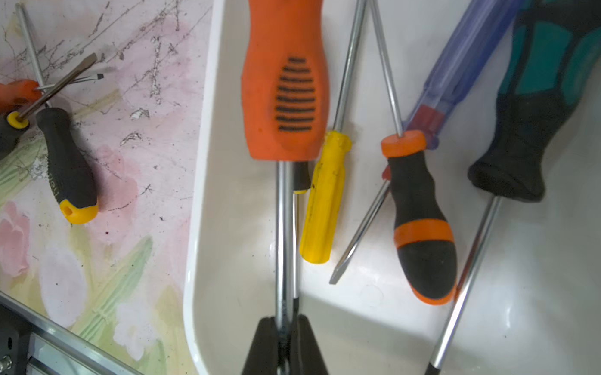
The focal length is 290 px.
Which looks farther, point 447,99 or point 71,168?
point 71,168

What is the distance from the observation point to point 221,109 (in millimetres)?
121

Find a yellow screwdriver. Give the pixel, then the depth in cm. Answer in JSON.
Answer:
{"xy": [324, 200], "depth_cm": 15.9}

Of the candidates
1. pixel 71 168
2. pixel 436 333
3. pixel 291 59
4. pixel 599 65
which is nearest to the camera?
pixel 291 59

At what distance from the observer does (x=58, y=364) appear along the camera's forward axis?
258 mm

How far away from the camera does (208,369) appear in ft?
0.440

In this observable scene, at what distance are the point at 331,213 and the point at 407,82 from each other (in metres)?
0.076

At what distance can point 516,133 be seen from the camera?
0.129 metres

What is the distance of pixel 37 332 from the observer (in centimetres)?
26.3

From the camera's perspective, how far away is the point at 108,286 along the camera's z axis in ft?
0.763

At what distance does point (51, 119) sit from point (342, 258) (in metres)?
0.238

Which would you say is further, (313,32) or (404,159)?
(404,159)

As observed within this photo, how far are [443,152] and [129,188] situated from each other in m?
0.216

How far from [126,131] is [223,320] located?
153 mm

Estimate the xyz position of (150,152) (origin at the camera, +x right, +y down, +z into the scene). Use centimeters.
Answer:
(-11.2, -2.5, 20.8)

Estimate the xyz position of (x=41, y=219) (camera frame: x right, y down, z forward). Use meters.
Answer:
(-0.233, 0.026, 0.245)

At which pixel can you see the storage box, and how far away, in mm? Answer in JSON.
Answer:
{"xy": [199, 228], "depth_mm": 125}

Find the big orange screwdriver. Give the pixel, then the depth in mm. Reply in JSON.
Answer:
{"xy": [287, 48], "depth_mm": 65}

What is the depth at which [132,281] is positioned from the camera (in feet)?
0.741

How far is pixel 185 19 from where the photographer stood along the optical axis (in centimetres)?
18.7
